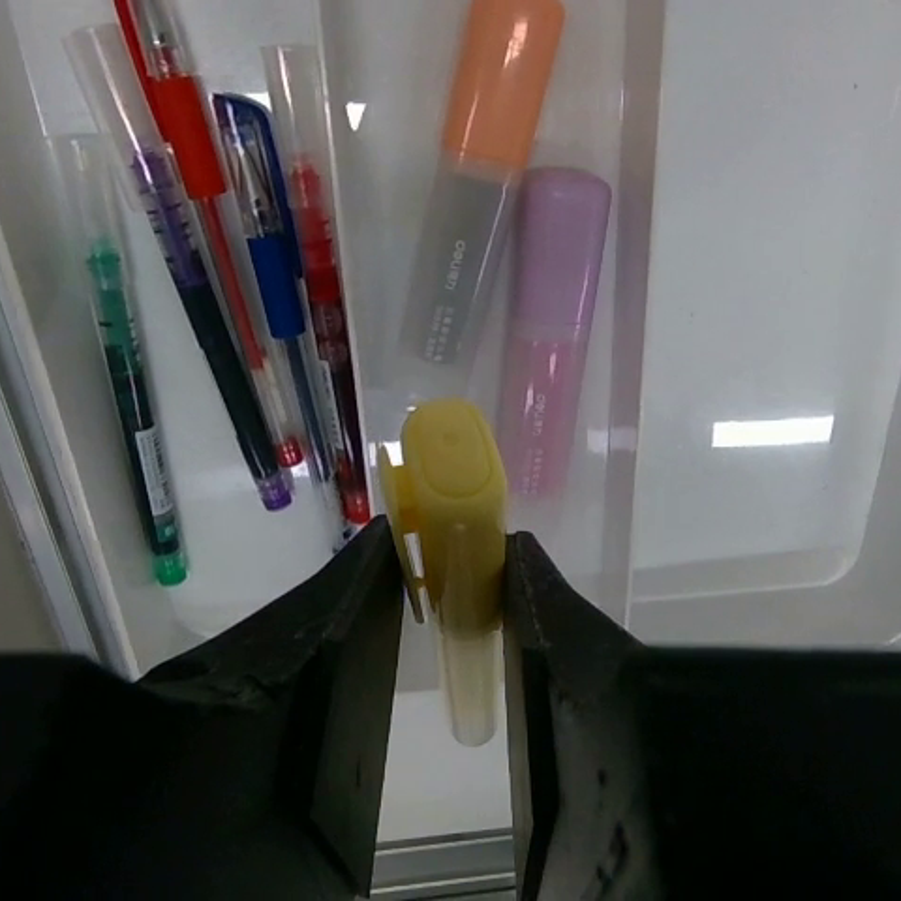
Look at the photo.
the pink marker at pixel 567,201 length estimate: 10.5 cm
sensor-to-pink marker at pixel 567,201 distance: 19.8 cm
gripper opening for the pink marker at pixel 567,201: 2.3 cm
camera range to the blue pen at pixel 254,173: 19.7 cm
